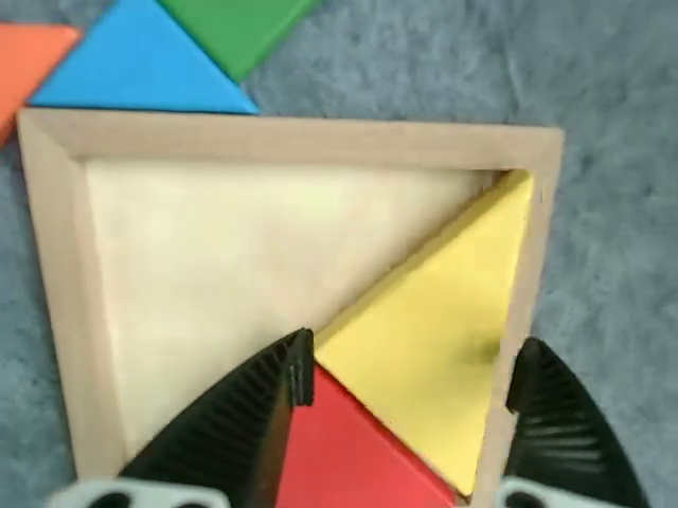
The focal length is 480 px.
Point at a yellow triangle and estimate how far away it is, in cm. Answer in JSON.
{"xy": [445, 319], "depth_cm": 12.3}
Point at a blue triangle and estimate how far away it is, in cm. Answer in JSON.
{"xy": [143, 64], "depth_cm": 9.9}
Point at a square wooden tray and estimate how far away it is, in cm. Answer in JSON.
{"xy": [287, 139], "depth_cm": 10.9}
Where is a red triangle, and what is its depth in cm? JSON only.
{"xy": [339, 456], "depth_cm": 13.2}
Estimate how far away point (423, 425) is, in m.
0.132
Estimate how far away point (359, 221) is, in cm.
12.1
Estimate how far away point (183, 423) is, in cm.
8.8
